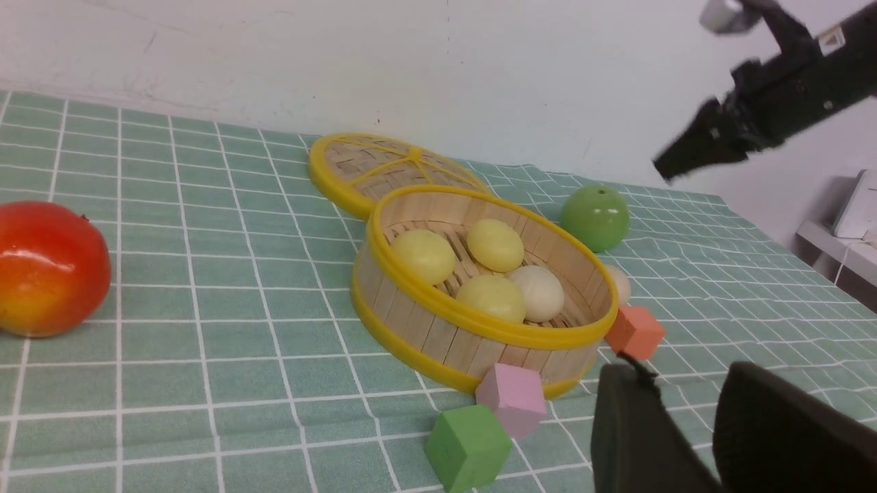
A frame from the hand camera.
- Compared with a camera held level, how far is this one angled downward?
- 27°
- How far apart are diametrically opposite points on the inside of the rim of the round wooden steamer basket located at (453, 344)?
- 216 mm
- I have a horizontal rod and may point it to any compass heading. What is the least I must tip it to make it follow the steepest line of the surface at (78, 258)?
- 38°
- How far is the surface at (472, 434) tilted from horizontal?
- 5°
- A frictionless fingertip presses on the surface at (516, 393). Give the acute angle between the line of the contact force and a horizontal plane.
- 79°
